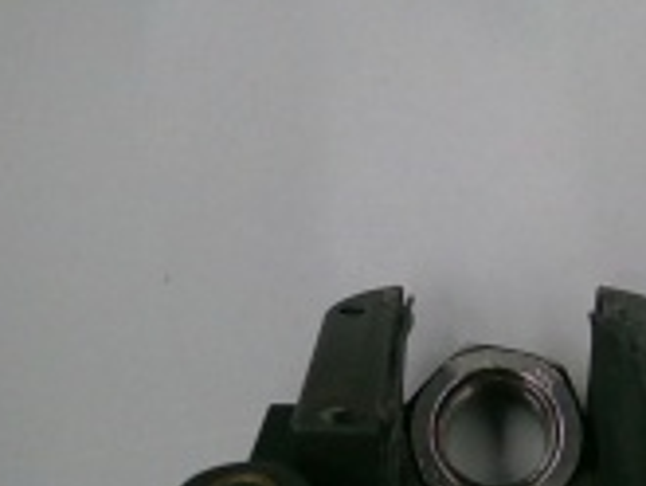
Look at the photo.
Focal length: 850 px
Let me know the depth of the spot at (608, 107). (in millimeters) Approximately 128 millimeters.
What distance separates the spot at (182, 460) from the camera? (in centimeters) I'd estimate 11.7 centimeters.
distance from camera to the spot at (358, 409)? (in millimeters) About 72 millimeters from the camera.
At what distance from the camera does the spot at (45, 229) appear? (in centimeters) I'd estimate 13.5 centimeters.
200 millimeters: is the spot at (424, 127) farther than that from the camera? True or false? false
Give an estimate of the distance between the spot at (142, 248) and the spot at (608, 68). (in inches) About 3.0 inches.
